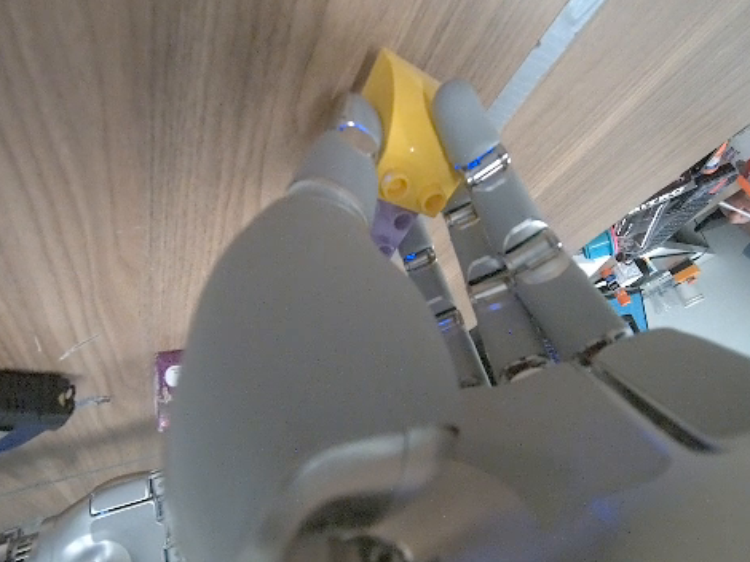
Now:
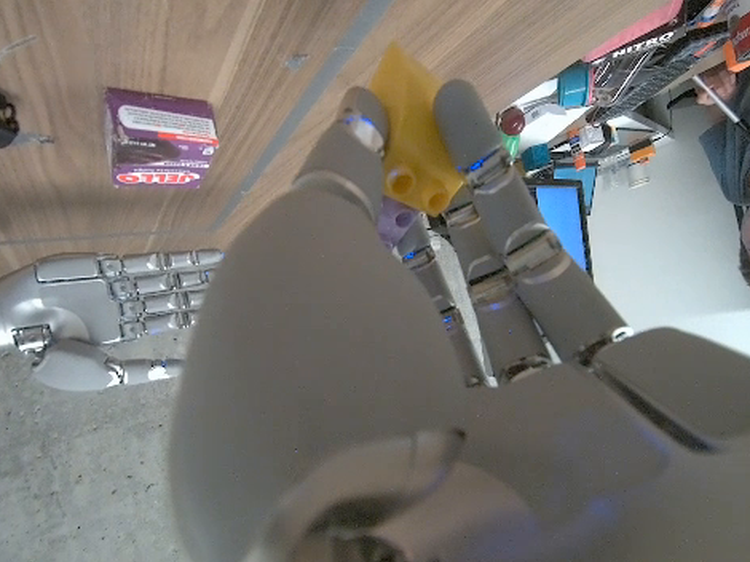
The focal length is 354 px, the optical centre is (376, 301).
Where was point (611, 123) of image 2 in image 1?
[644, 256]
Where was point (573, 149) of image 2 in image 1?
[612, 285]
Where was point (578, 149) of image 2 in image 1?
[617, 285]
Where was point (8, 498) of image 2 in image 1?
out of view
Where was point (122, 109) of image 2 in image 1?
[169, 369]
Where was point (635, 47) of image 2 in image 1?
[649, 203]
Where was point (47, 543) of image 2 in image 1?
out of view
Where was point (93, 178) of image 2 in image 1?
[144, 415]
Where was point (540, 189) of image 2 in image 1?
hidden
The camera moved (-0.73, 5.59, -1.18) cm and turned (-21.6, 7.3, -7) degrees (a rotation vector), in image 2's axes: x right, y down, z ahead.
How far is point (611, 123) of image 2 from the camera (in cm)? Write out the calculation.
In image 1: (644, 256)
Lens distortion: small, but non-square pixels can throw off triangulation
Estimated depth: about 119.9 cm
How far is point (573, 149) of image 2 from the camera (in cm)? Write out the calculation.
In image 1: (612, 285)
Lens distortion: small, but non-square pixels can throw off triangulation
Estimated depth: about 106.8 cm
